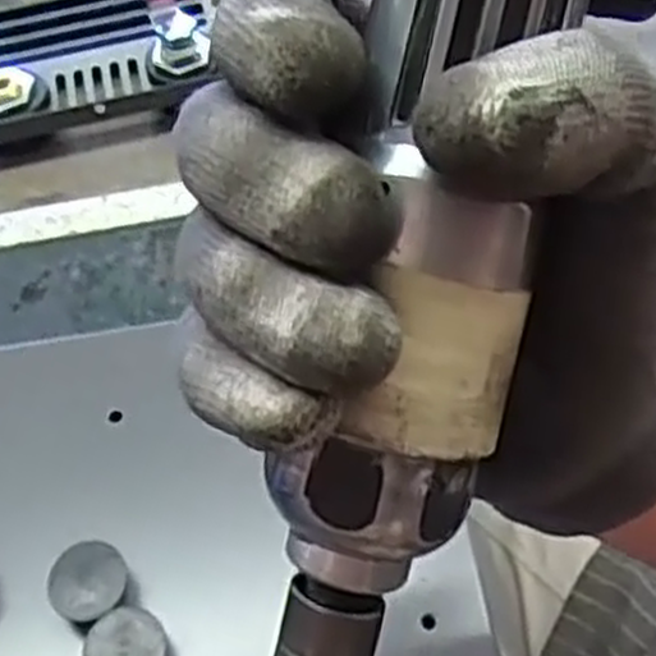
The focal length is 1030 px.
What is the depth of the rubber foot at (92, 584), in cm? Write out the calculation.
Opposite edges: (88, 540), (88, 626)
True span ~ 2.8 cm
Span in the image = 626 - 540 = 86 px
Distance = focal length * true span / span in the image = 1030 * 2.8 / 86 = 33.5 cm
